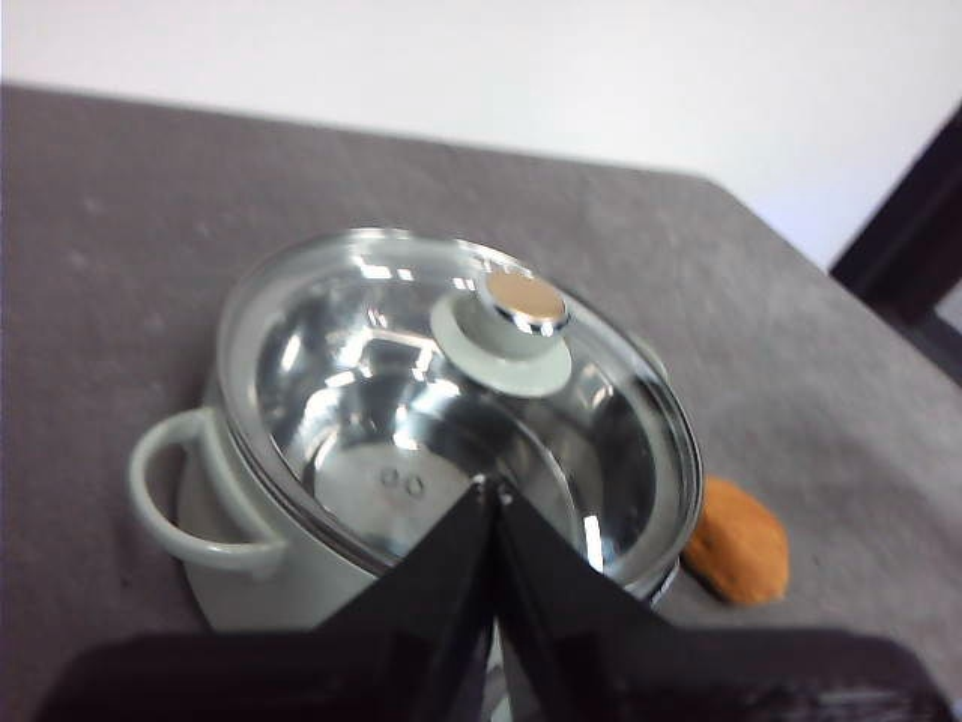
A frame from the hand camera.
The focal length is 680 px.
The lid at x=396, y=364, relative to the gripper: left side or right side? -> left
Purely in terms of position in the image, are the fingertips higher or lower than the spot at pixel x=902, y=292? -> lower
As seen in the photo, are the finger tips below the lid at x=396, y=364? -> yes
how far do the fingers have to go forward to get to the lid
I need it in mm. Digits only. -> 261
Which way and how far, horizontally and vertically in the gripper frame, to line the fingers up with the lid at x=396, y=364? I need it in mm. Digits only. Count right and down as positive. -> -57, 70
